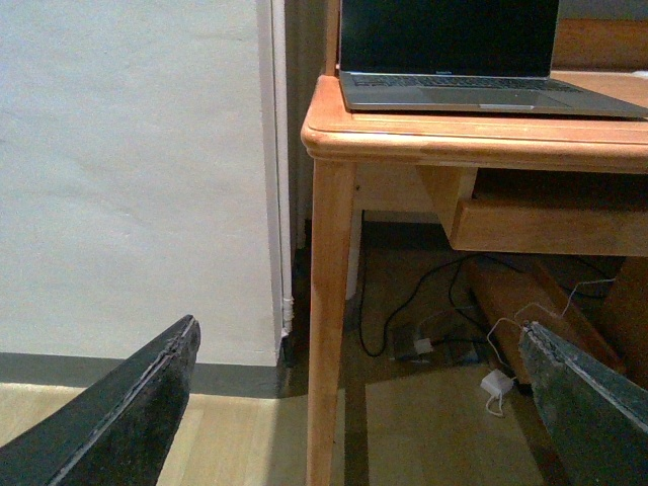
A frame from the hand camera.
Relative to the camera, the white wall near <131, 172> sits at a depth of 0.68m.
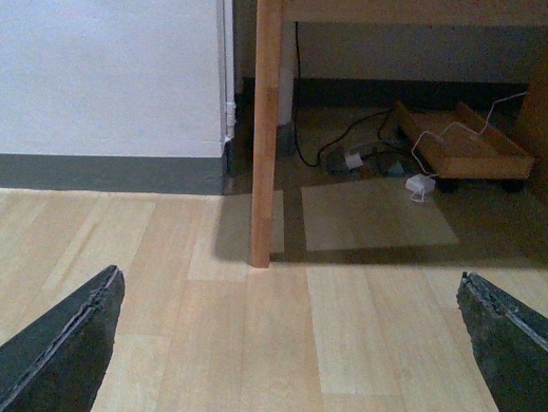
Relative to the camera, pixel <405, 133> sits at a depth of 1.45m.
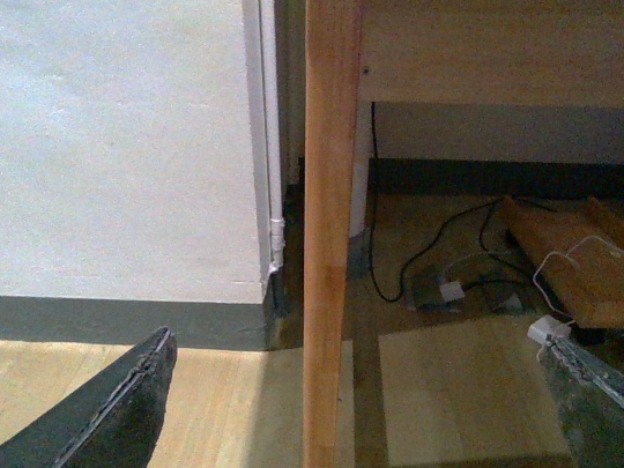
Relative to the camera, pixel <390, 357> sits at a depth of 0.87m.
